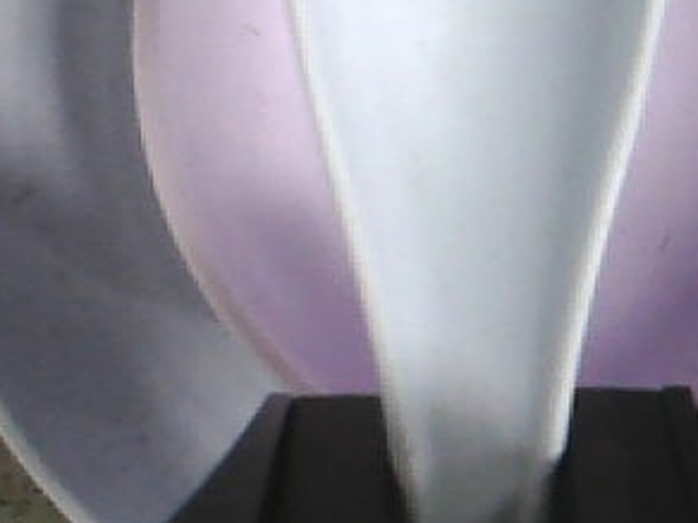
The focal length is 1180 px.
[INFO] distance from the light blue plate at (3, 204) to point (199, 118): 4.7 cm.
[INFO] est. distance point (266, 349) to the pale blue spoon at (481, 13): 7.5 cm.
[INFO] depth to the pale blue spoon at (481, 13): 10.9 cm.
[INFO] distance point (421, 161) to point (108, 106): 12.5 cm.
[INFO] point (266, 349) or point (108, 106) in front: Point (266, 349).
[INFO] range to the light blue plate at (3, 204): 21.2 cm.
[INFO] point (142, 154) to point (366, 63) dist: 11.9 cm.
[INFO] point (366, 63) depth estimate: 10.8 cm.
